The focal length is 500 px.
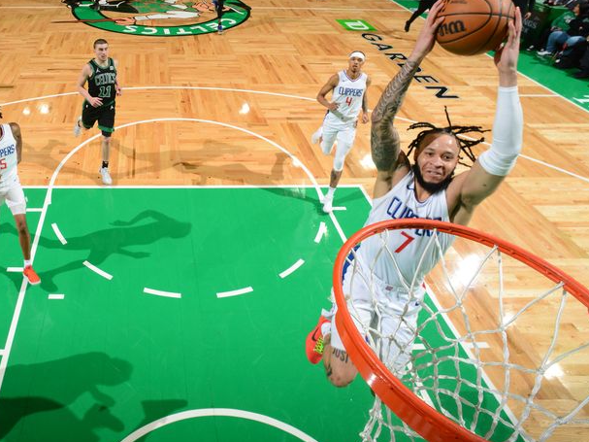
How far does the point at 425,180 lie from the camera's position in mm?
3153

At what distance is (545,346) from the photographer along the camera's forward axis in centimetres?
484

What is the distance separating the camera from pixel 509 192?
23.5ft

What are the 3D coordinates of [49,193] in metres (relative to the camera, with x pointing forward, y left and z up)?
(6.20, 3.00, 0.33)

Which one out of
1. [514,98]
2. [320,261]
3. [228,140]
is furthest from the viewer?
[228,140]

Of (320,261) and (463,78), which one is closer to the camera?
(320,261)

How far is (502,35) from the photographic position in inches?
108

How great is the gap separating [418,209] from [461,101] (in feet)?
24.2

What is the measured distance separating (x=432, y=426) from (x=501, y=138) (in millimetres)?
1436

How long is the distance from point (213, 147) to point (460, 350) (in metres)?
4.60

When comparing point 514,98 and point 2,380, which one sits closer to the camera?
point 514,98

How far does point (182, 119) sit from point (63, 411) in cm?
536

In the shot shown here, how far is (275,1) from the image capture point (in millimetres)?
15084

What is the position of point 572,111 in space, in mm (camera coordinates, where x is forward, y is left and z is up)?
(9998, -5572, 2202)

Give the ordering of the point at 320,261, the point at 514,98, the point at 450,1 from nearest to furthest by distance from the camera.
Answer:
the point at 514,98
the point at 450,1
the point at 320,261

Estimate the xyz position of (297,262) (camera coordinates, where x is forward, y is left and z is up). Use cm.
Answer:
(551, -3, -46)

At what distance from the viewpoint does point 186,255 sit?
545 centimetres

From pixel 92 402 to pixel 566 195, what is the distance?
21.9ft

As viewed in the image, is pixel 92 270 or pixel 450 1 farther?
pixel 92 270

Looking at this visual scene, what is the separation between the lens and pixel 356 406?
162 inches

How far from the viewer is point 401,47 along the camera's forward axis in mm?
12236

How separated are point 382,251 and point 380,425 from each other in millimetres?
1089

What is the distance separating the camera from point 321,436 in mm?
3840
